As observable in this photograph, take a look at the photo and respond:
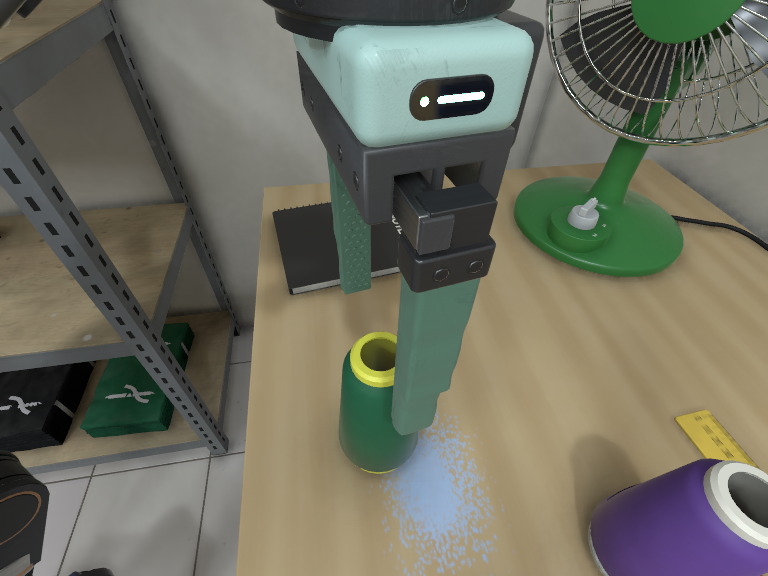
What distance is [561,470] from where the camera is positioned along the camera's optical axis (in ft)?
0.960

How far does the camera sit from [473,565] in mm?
250

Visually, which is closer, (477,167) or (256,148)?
(477,167)

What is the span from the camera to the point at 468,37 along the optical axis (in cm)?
7.4

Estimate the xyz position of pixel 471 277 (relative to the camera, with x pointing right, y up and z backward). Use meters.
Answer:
(0.023, 0.003, -0.098)

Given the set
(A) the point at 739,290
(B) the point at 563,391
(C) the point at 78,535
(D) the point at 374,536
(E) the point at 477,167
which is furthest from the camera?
(C) the point at 78,535

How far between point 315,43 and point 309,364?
0.293 metres

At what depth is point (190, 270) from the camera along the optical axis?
114.7 centimetres

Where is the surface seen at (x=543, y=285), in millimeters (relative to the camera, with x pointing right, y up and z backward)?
(182, 3, -433)

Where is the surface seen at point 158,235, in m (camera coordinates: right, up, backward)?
(-0.525, 0.122, -0.885)

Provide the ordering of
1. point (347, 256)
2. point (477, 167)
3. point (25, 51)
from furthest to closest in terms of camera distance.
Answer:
point (25, 51)
point (347, 256)
point (477, 167)

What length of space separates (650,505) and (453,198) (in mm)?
223

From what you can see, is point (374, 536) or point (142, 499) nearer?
point (374, 536)

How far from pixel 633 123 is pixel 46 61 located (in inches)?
28.68

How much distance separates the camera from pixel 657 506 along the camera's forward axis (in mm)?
200

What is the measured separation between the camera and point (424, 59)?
0.237 feet

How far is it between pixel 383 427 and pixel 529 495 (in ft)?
0.439

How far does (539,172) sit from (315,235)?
38.5 centimetres

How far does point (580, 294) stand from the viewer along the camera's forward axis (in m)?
0.425

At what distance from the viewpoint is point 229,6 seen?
0.723 m

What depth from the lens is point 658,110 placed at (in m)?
0.394

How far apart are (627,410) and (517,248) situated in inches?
8.67

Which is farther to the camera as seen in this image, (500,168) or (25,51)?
(25,51)
